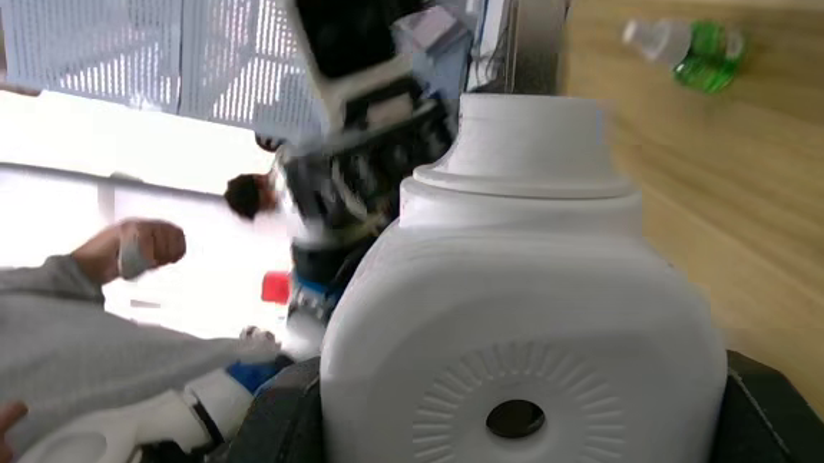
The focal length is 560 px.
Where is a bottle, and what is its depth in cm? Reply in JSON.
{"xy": [702, 50], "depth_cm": 36.1}
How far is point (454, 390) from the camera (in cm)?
7.6
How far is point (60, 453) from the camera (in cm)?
31.1
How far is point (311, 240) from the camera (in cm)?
33.6
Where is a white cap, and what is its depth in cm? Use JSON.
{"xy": [664, 40], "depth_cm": 35.6}
